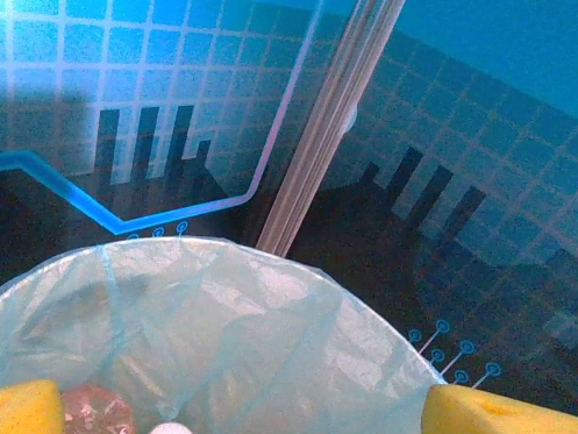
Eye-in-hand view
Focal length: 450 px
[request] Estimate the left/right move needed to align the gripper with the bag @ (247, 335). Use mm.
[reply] Right by 4 millimeters
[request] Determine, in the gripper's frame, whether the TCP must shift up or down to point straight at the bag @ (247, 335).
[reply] Down
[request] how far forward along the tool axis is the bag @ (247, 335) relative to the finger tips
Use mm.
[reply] 185 millimeters
